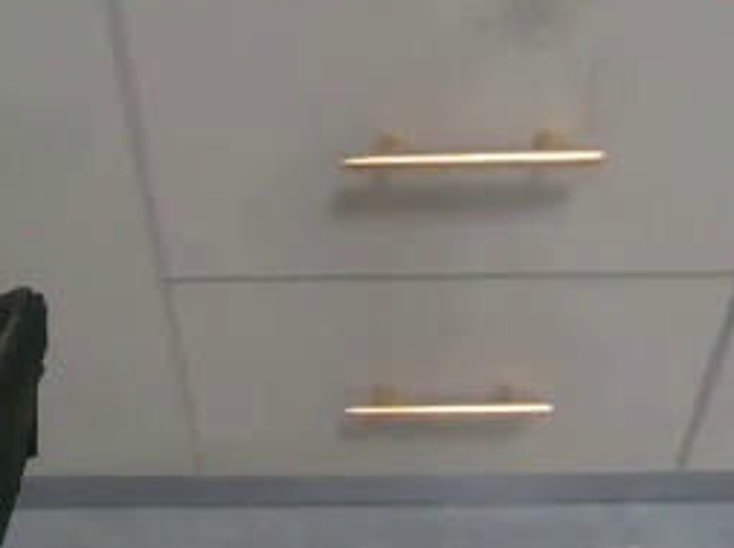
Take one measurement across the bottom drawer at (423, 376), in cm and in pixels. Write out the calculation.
Real size ≈ 41.2 cm
Edges: (190, 379), (704, 373)
Apparent size = sqrt((704 - 190)^2 + (379 - 373)^2) = 514 px
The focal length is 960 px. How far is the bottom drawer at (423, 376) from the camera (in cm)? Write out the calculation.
Distance = focal length * real size / apparent size = 960 * 41.2 / 514 = 76.9 cm
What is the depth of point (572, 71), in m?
0.576
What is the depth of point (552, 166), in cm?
62.4
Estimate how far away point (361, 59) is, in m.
0.568
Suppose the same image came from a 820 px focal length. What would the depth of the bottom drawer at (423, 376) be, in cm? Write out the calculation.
Distance = focal length * real size / apparent size = 820 * 41.2 / 514 = 65.7 cm
